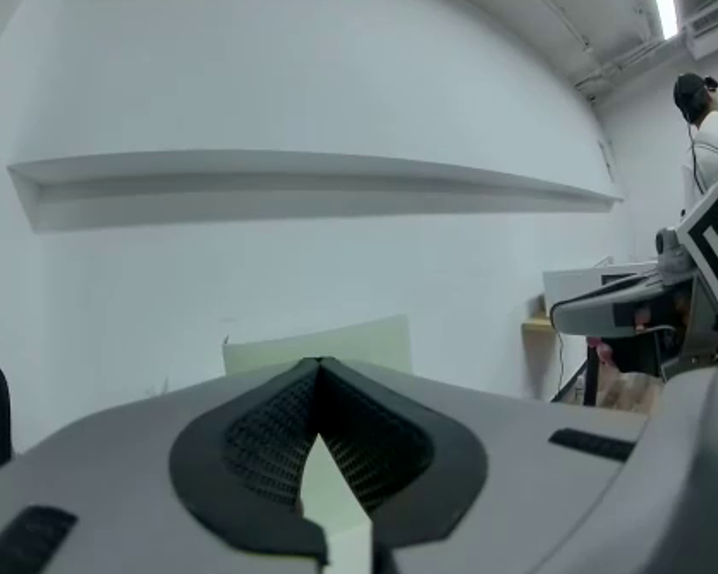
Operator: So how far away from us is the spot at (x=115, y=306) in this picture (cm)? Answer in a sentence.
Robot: The spot at (x=115, y=306) lies at roughly 52.3 centimeters from the camera.
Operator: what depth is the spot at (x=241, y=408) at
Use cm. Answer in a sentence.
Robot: The spot at (x=241, y=408) is at a depth of 7.3 centimeters.
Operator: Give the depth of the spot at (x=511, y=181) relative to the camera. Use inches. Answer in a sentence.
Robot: The distance from the camera to the spot at (x=511, y=181) is 49.1 inches.
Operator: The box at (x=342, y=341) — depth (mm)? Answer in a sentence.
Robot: Relative to the camera, the box at (x=342, y=341) sits at a depth of 319 millimeters.
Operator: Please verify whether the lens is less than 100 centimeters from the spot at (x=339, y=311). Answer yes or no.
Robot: yes
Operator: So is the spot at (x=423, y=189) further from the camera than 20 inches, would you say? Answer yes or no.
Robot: yes
